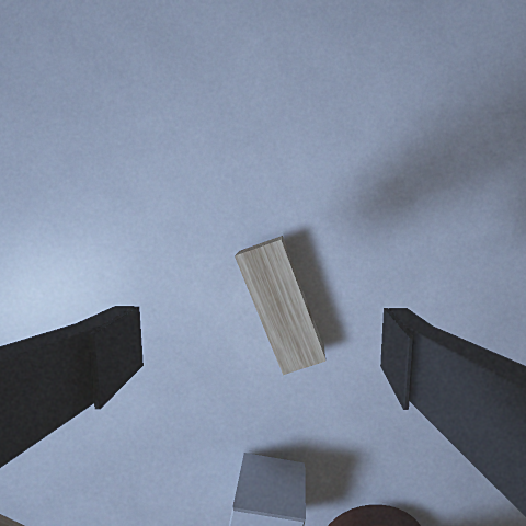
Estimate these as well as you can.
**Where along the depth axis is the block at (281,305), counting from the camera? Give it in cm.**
Depth: 21 centimetres.

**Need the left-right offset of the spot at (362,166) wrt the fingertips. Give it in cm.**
Roughly 5 centimetres right.

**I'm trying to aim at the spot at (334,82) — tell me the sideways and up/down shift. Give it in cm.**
Translate 4 centimetres right and 12 centimetres up.

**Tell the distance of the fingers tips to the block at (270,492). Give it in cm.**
16 centimetres in a straight line.

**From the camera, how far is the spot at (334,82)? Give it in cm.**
Close to 20 centimetres.

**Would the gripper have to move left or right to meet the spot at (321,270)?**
Right, judging by the image.

